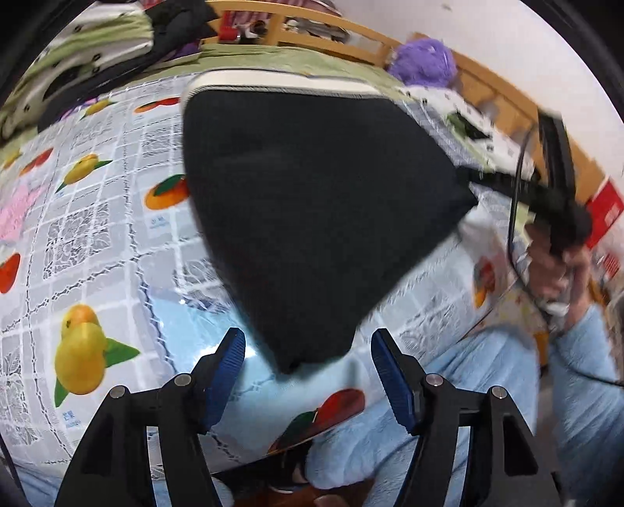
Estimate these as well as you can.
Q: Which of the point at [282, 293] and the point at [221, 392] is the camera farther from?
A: The point at [282, 293]
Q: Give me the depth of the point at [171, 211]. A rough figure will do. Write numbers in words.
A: Eighteen centimetres
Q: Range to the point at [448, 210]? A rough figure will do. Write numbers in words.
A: Twenty-two centimetres
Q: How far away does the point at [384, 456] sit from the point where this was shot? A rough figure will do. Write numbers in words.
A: Twenty-two centimetres
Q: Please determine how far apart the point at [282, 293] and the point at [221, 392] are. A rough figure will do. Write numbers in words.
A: Seven centimetres
